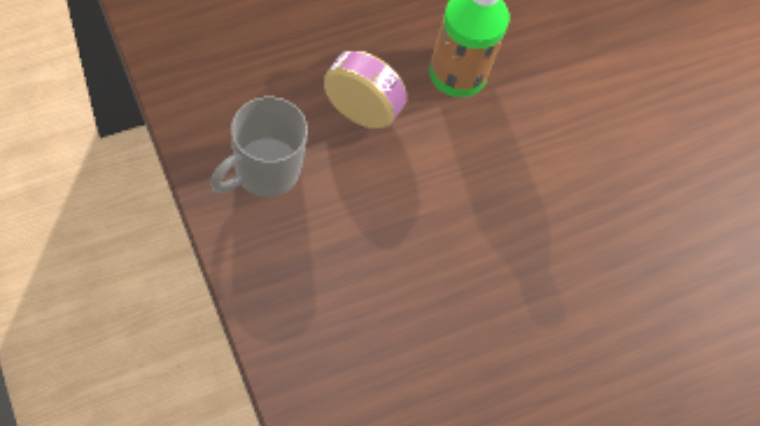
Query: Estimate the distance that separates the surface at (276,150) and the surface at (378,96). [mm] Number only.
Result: 124
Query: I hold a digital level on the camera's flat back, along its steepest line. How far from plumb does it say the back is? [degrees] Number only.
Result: 63
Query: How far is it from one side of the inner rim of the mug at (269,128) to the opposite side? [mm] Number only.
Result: 71
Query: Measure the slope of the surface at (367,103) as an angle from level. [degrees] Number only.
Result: 89
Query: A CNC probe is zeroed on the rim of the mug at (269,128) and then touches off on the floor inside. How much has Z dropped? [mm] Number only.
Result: 75
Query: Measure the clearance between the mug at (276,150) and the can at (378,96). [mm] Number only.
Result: 61
